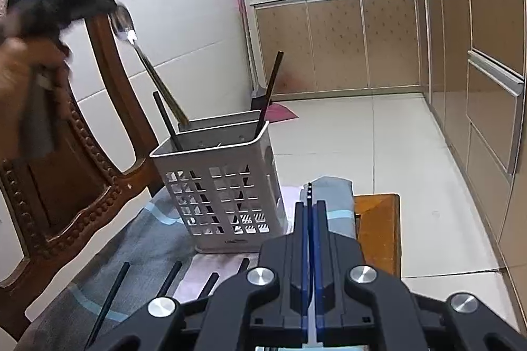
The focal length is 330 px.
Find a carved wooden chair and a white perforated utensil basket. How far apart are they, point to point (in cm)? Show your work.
Carved wooden chair: at (71, 128), depth ≈ 36.4 cm
White perforated utensil basket: at (224, 188), depth ≈ 36.4 cm
Difference in the image plane ≈ 24.5 cm
Depth difference = 36.4 - 36.4 = 0.0 cm
Straight-line distance = √(difference in the image plane² + depth difference²) = √(24.5² + 0.0²) = 24.5 cm
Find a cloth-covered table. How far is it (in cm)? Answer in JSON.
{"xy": [147, 252], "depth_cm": 41.2}
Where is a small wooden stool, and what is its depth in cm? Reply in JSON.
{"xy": [377, 225], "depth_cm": 41.5}
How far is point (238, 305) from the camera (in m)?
0.07
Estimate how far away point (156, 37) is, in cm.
115.4
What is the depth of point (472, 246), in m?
0.85
